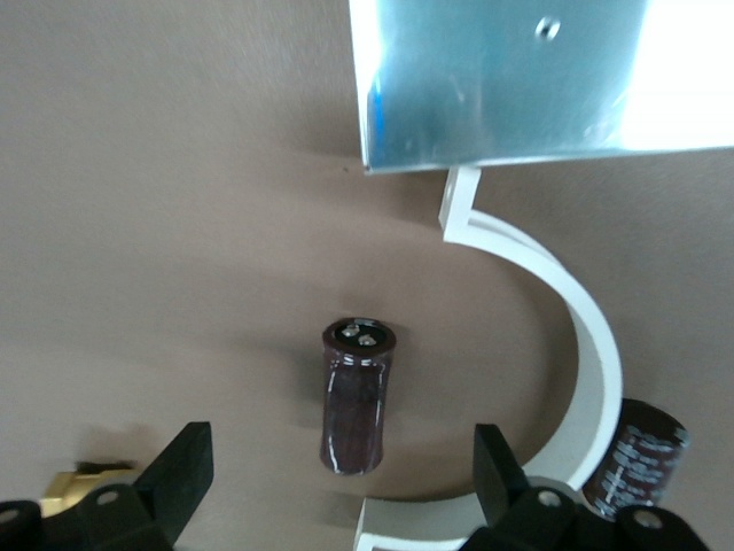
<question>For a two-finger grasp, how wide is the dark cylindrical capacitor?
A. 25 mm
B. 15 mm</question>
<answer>A. 25 mm</answer>
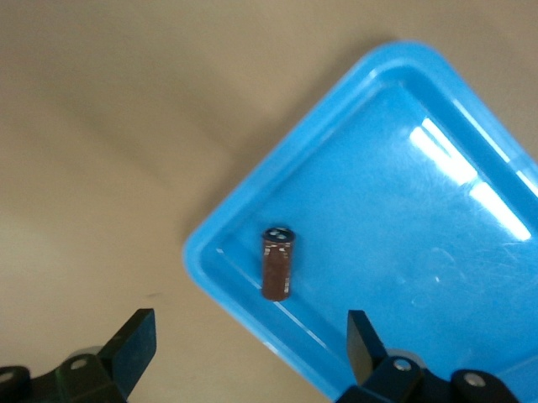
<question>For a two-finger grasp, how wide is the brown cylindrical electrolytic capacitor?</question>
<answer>24 mm</answer>
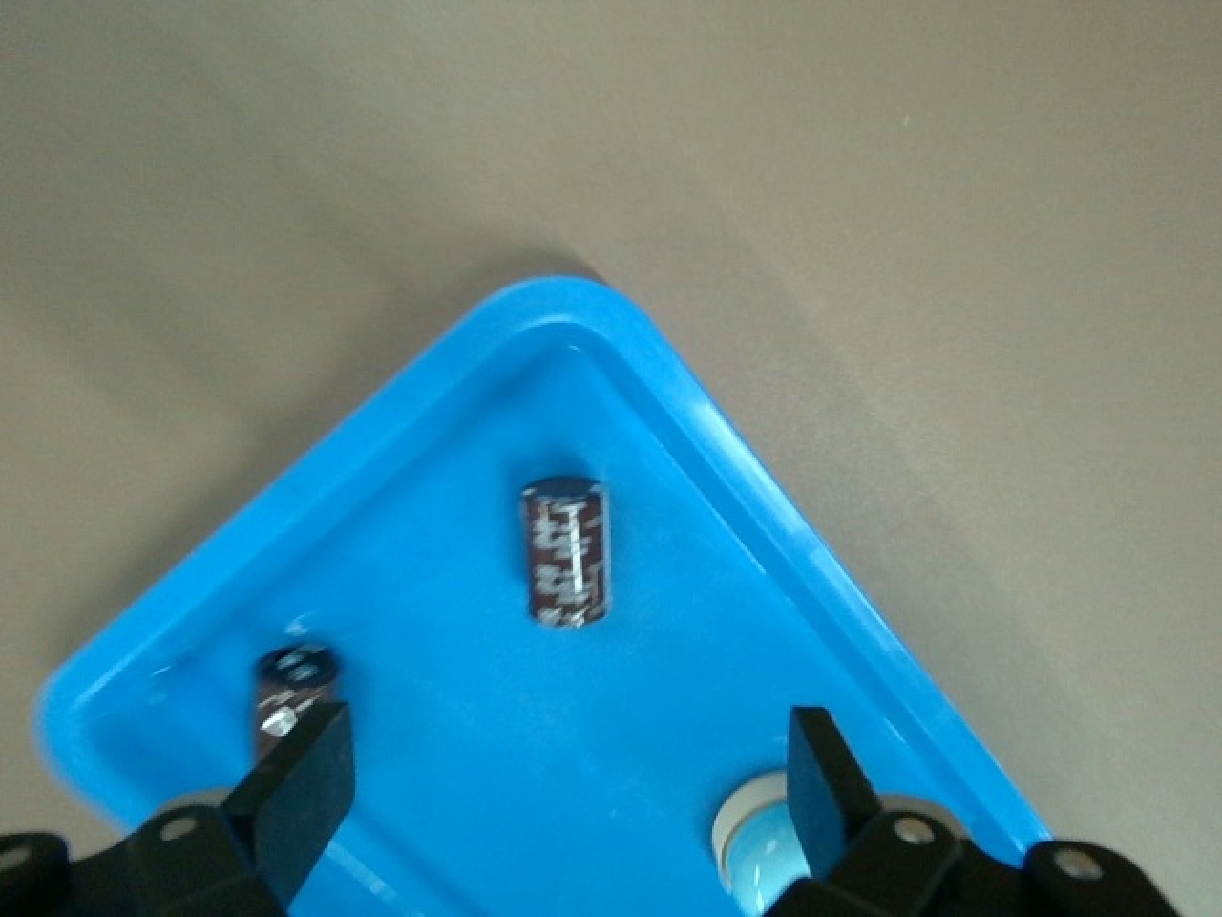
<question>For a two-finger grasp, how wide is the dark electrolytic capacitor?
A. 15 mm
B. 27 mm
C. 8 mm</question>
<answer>B. 27 mm</answer>
